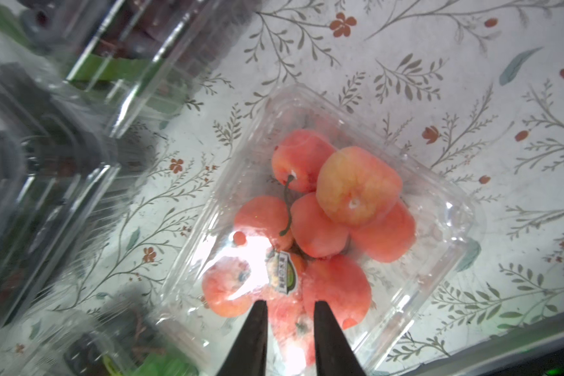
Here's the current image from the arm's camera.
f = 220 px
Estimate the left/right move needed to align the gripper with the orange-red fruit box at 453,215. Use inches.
Maybe 4.9 in right.
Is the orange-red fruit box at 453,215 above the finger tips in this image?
Yes.
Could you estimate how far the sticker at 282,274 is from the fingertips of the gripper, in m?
About 0.048 m from the sticker at 282,274.
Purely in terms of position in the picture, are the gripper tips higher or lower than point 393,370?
In the picture, the gripper tips appear higher than point 393,370.
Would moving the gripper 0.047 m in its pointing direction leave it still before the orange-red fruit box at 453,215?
Yes
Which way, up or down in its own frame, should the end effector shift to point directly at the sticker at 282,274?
Shift down.
